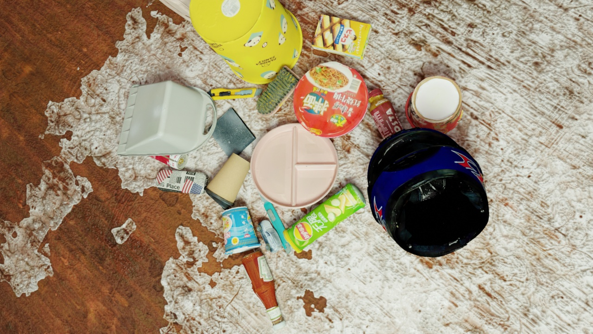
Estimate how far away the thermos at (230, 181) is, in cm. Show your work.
Edges: (247, 160), (215, 201)
Physical size parallel to the image plane ≈ 13.8 cm
Size in the image = √((247 - 215)² + (201 - 160)²) = 52 px
Focal length ≈ 430 px
Distance from the camera = focal length · physical size / size in the image = 430 · 13.8 / 52 = 114.1 cm
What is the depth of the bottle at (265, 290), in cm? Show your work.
Edges: (251, 252), (280, 328)
Physical size parallel to the image plane ≈ 21.1 cm
Size in the image = √((280 - 251)² + (328 - 252)²) = 81 px
Distance from the camera = focal length · physical size / size in the image = 430 · 21.1 / 81 = 112.0 cm
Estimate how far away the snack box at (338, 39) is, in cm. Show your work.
Edges: (315, 31), (367, 42)
Physical size parallel to the image plane ≈ 13.9 cm
Size in the image = √((367 - 315)² + (42 - 31)²) = 53 px
Distance from the camera = focal length · physical size / size in the image = 430 · 13.9 / 53 = 112.8 cm
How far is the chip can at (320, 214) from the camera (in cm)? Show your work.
Edges: (289, 244), (360, 191)
Physical size parallel to the image plane ≈ 22.4 cm
Size in the image = √((360 - 289)² + (244 - 191)²) = 89 px
Distance from the camera = focal length · physical size / size in the image = 430 · 22.4 / 89 = 108.2 cm
